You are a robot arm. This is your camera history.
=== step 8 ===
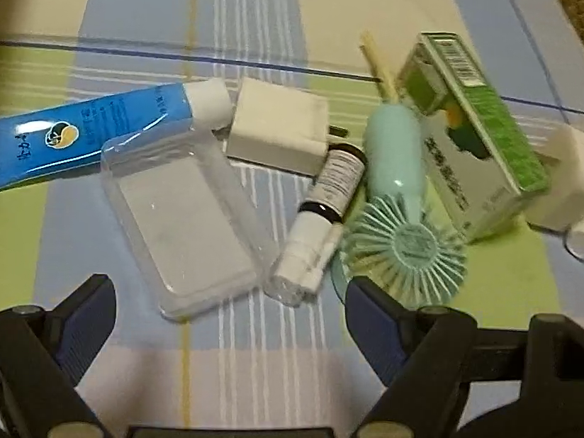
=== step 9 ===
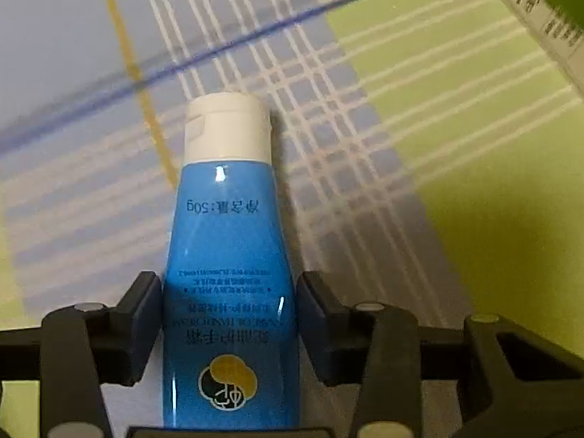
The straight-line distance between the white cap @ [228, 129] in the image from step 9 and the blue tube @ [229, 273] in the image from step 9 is 0.04 metres.
